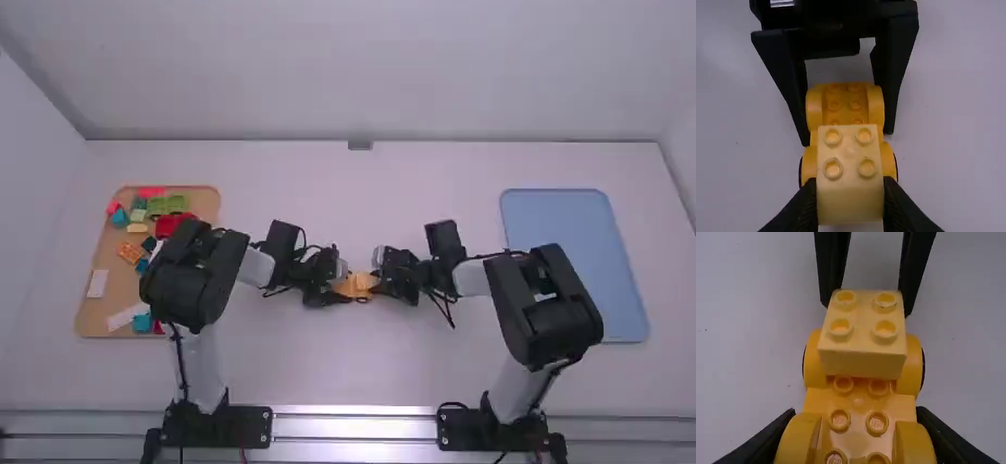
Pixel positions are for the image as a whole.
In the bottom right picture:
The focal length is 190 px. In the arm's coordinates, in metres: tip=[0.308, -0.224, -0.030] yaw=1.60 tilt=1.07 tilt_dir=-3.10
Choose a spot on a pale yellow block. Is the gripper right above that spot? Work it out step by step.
Pale yellow block: pixel (863, 336)
Where the gripper would land: (856, 418)
Offset right in the image ≈ 0.005 m
Offset up in the image ≈ 0.020 m
Image right, in the arm's axes = (cos(yaw), sin(yaw)) = (cos(1.60), sin(1.60)) = (-0.029, 1.000)
Image up, in the arm's axes = (-sin(yaw), cos(yaw)) = (-1.000, -0.029)
Move = offset right * image right + offset up * image up = 0.005 * (-0.029, 1.000) + 0.020 * (-1.000, -0.029) = (-0.020, 0.004) m
Target = tip + move = (0.308, -0.224) + (-0.020, 0.004) = (0.288, -0.220) m
Distance to move = sqrt((-0.020)^2 + 0.004^2) = 0.02040 m
Lined up (within 0.02 m)? 0.02040 >= 0.02, so no
